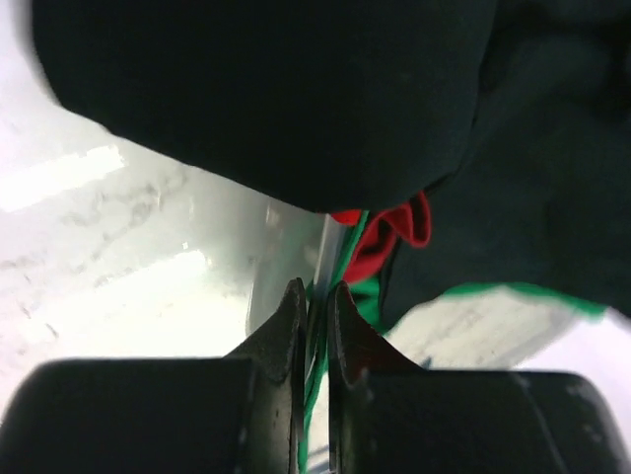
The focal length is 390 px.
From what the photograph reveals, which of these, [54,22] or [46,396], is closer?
[46,396]

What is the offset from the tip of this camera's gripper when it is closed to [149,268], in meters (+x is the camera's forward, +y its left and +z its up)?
(0.060, 0.091, 0.003)

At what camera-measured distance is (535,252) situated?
0.835 ft

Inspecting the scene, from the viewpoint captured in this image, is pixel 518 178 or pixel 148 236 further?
pixel 518 178

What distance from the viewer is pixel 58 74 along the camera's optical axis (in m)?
0.138

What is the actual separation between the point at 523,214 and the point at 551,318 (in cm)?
59.6

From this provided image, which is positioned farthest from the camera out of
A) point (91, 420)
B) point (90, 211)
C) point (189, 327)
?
point (189, 327)

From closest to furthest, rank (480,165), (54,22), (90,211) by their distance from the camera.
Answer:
(54,22), (90,211), (480,165)

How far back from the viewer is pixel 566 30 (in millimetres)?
180

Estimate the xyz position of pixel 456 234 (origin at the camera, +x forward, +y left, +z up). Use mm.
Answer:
(245, -87, 3)

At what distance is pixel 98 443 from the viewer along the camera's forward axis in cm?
3.0

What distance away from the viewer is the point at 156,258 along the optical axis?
0.681 feet

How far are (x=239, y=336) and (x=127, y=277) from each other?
0.100m

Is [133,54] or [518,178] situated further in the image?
[518,178]

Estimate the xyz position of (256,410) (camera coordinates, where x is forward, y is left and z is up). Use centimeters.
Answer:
(3.7, 0.6, -1.6)

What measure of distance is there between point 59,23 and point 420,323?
0.396 metres

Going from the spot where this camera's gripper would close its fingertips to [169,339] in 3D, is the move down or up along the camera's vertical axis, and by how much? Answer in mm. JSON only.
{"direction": "down", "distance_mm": 45}

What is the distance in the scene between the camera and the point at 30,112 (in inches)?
5.65

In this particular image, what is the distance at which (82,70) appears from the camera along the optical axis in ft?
0.447

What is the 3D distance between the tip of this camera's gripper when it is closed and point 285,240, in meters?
0.085

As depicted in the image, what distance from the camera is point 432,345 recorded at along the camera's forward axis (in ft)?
1.588

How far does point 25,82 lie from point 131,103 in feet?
0.126

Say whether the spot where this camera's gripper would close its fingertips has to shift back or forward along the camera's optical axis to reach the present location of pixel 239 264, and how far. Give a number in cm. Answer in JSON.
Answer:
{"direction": "forward", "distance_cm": 9.1}

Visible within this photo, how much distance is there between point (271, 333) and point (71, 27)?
125 millimetres

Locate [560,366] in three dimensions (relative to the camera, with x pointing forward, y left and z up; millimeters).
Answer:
(753, -472, -251)

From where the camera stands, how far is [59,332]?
7.99 inches

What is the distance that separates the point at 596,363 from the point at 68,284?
0.808m
